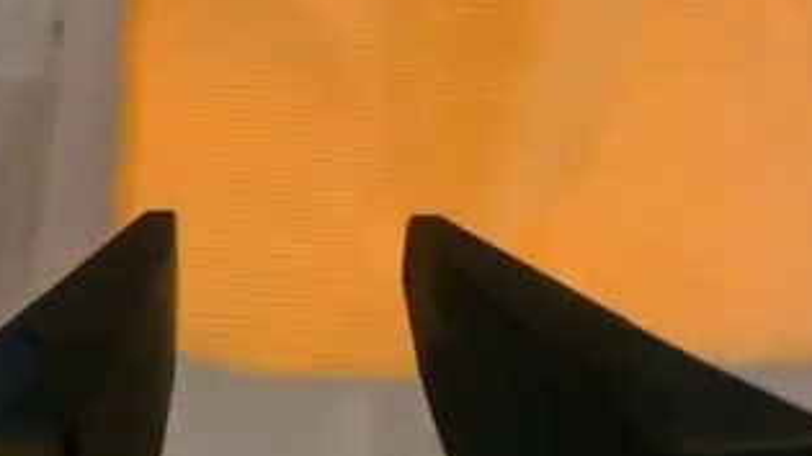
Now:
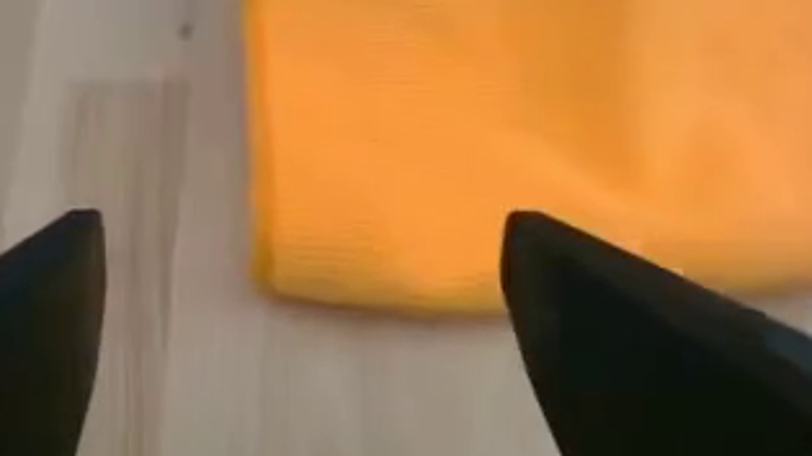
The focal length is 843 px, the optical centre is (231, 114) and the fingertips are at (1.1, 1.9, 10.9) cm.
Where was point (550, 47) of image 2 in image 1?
[437, 106]
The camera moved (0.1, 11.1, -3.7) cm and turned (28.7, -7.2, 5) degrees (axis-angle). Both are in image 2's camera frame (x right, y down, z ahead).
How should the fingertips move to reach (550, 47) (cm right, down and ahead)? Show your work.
Match in image 1: (437, 106)
Lens distortion: small
Without the rotation = (437, 106) rotated by (-28.7, 7.2, -5) degrees = (610, 547)
Disparity in y = 547 - 47 = 500 px
Pixels from centre = 547 - 114 = 433 px
Depth = (focal length * move down - pixels from centre * move ahead) / disparity = (843 * 11.1 - 433 * (-3.7)) / 500 = (9357.3 - (-1602.1)) / 500 = 10959.4 / 500 = 21.9 cm
Right of the camera = (x - centre x) * depth / focal length = (550 - 231) * 21.9 / 843 = 8.3 cm
Down from the camera = (y - centre y) * depth / focal length = (47 - 114) * 21.9 / 843 = -1.7 cm
Offset = (right, down, depth) - fingertips = (8.3, -1.7, 21.9) - (1.1, 1.9, 10.9) = (7.2, -3.6, 11.0) cm
Is that point where the fingertips would close? no
